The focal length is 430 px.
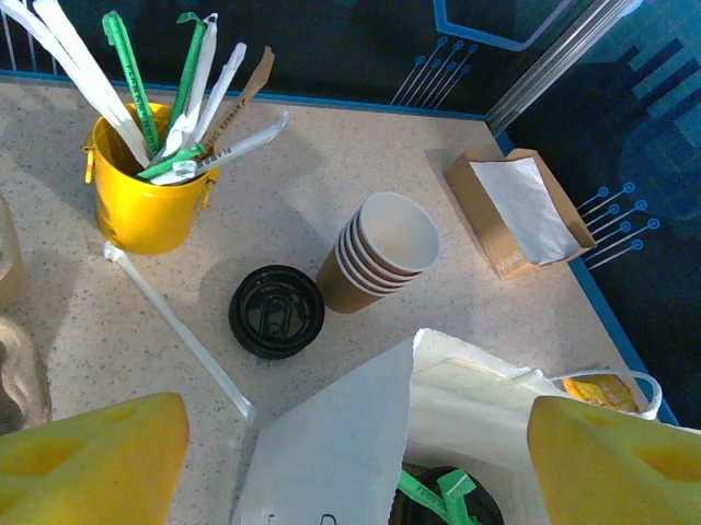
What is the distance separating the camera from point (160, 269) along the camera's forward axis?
425 millimetres

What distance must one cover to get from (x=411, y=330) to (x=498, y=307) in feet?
0.560

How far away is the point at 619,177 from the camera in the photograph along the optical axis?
0.738 metres

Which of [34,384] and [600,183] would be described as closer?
[34,384]

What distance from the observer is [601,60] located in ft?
2.416

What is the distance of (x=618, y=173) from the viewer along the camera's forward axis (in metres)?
0.739

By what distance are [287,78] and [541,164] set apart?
0.479 meters

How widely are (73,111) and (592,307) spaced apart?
812 mm

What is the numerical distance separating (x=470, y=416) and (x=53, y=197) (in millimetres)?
425

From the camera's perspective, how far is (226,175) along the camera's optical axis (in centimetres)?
51.6

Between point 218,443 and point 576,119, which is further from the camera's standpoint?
point 576,119

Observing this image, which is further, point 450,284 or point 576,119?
point 576,119

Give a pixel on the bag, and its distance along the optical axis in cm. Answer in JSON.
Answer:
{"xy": [341, 439], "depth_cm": 21.8}

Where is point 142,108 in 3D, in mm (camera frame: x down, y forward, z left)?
(-133, 368, 180)

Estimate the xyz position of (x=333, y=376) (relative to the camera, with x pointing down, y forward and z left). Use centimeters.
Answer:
(12.3, 45.8, 1.8)

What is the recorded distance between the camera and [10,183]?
39.9 centimetres

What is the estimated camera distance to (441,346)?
0.668 ft

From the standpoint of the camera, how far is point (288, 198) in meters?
0.544
